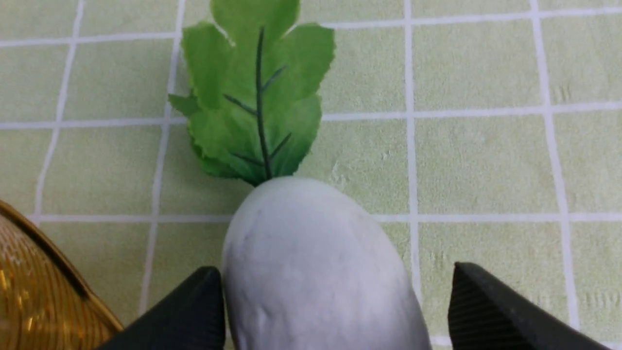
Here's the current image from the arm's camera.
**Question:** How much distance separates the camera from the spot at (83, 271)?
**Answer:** 15.7 centimeters

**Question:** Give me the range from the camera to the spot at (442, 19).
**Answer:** 16.7 centimeters

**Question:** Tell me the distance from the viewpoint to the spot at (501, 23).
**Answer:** 16.4 centimeters

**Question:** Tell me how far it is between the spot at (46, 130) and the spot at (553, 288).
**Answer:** 19.0 centimeters

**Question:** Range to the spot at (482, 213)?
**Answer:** 14.6 centimeters

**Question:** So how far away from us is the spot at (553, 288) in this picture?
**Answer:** 13.7 centimeters

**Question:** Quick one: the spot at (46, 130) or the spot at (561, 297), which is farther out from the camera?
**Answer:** the spot at (46, 130)

